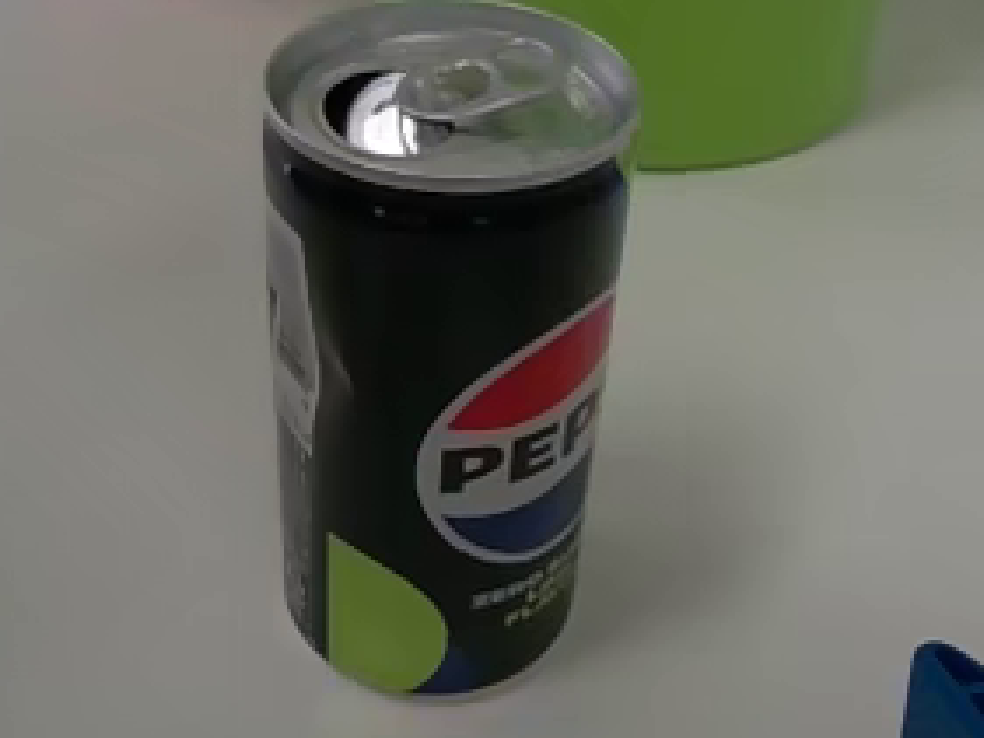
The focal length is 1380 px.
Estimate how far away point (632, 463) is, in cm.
27.9
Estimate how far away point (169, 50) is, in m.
0.424
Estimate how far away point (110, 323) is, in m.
0.315
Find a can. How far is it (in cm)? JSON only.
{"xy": [442, 236], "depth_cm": 17.4}
